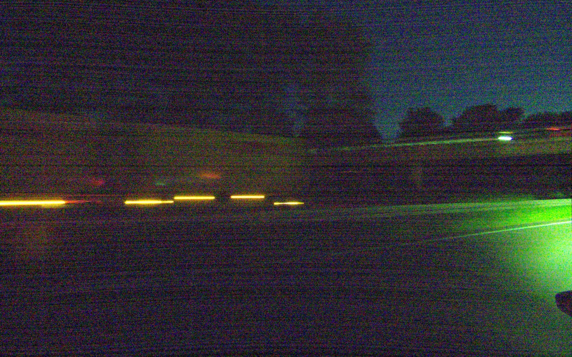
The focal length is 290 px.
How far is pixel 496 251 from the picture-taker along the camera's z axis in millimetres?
6264

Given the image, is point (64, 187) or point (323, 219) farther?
point (64, 187)

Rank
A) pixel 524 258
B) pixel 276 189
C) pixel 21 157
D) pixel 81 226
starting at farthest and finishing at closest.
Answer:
pixel 276 189 → pixel 21 157 → pixel 524 258 → pixel 81 226

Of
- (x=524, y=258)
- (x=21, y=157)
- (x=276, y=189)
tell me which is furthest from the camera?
(x=276, y=189)

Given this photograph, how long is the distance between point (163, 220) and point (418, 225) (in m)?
6.82

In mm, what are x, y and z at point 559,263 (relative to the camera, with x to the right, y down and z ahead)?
(5064, 1487, 5477)

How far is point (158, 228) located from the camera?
5.31 metres

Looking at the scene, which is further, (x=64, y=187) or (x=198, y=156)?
(x=198, y=156)

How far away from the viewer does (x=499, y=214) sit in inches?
426

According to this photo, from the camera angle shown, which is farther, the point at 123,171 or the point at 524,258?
the point at 123,171

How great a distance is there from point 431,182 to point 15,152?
72980 mm

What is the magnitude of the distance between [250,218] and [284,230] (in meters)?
1.30

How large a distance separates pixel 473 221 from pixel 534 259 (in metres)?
4.06

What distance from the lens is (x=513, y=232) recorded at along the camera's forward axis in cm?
871

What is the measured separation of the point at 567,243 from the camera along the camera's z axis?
725 centimetres

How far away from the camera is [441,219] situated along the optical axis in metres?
9.12

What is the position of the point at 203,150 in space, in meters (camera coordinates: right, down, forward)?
(-3.85, -1.32, 13.29)

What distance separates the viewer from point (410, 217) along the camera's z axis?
31.9 feet

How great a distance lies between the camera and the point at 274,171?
15.1 meters

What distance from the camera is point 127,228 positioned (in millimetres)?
4984

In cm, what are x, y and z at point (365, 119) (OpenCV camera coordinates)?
(699, -532, 2656)

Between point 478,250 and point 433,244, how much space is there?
0.88 m

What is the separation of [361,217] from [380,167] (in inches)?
2879
